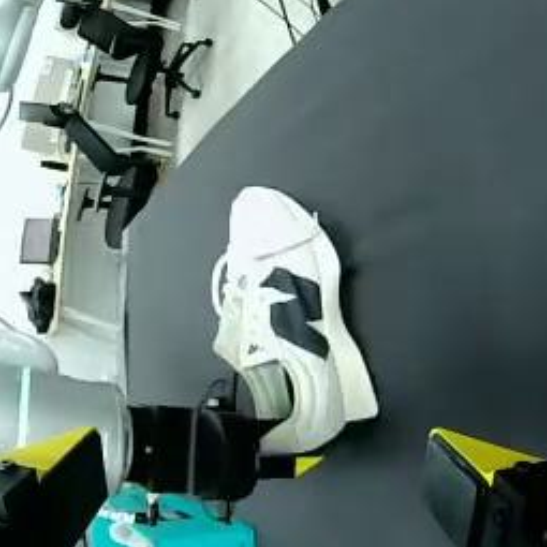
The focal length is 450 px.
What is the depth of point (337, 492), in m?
0.449
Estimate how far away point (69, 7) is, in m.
2.802
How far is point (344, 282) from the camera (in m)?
0.492
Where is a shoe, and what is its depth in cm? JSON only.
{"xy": [286, 339], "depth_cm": 41.7}
